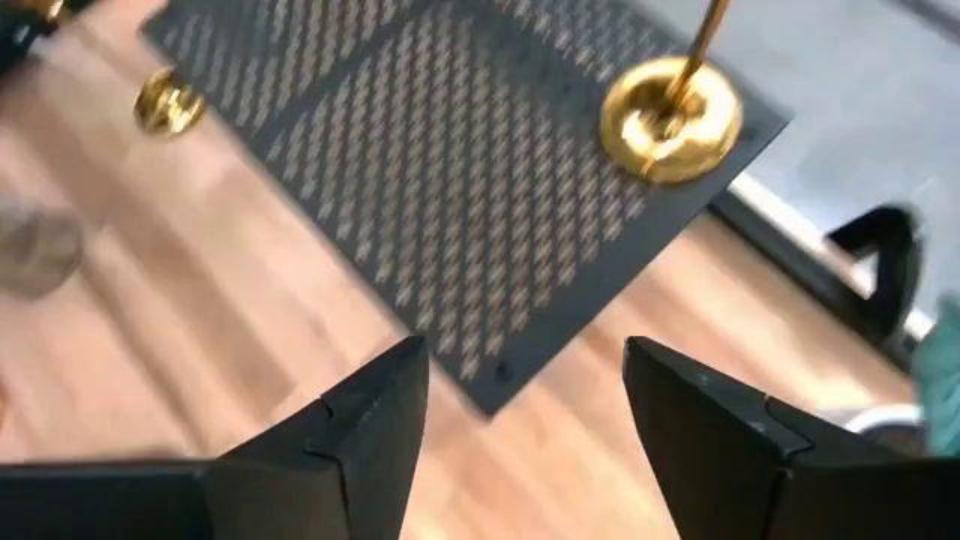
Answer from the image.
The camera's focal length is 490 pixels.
Q: Move the end effector until it points at the gold candle stick holder seen at (671,113) — how far in each direction, sideways and vertical?
A: right: 77 millimetres and up: 46 millimetres
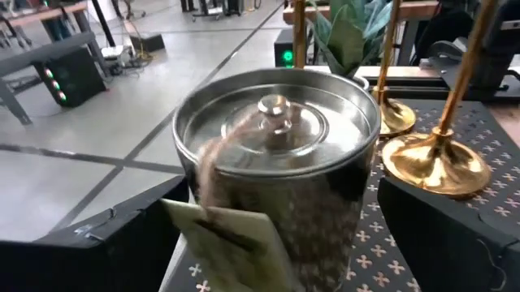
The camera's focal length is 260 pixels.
Q: Move the end effector until it points at the knobbed lid — how far in each direction, sideways and vertical?
A: left: 4 millimetres and up: 25 millimetres
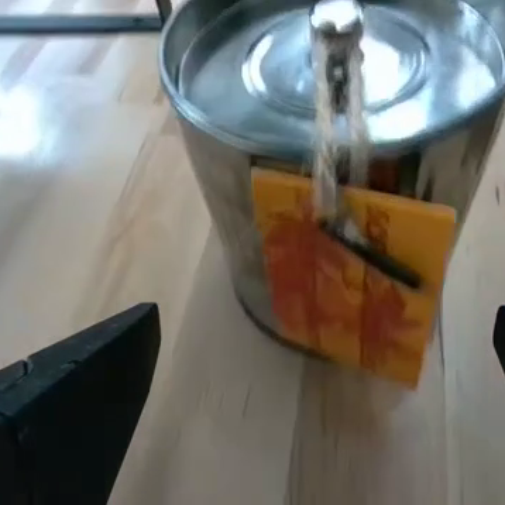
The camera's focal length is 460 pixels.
Q: Move the end effector until it points at the knobbed lid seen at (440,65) — how far in each direction, sideways and vertical?
A: right: 19 millimetres and up: 60 millimetres
